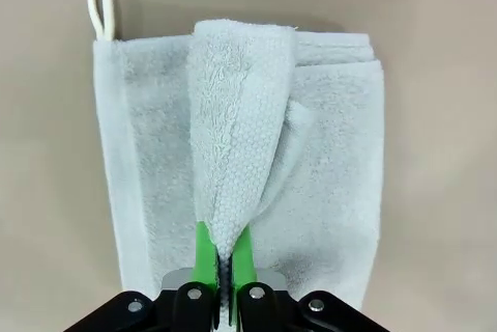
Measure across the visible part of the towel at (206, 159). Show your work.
True size ~ 16.2 cm
Opposite edges: (103, 154), (381, 168)
Size in pixels = sqrt((381 - 103)**2 + (168 - 154)**2) = 278 px
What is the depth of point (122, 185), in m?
0.220
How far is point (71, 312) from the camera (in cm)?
25.6
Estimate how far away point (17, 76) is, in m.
0.208
